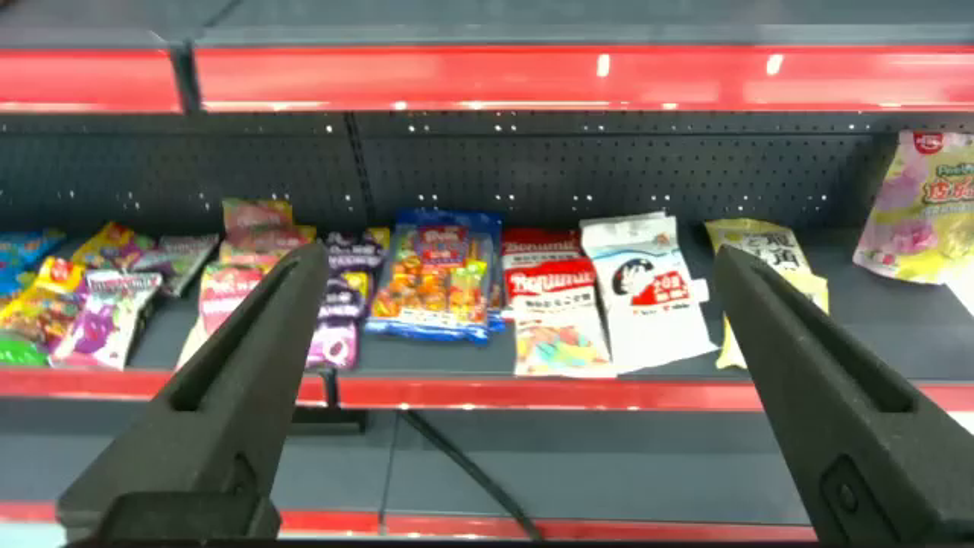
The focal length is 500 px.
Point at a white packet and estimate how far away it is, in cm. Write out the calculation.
Location: (650, 299)
Opposite edges: (603, 298), (689, 275)
Apparent span = √((689 - 603)² + (298 - 275)²) = 89 px
True span ≈ 12.4 cm
Depth = focal length · true span / apparent span = 500 · 12.4 / 89 = 69.7 cm
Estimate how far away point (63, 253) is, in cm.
80.1
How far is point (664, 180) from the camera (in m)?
0.743
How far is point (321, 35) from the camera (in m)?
0.333
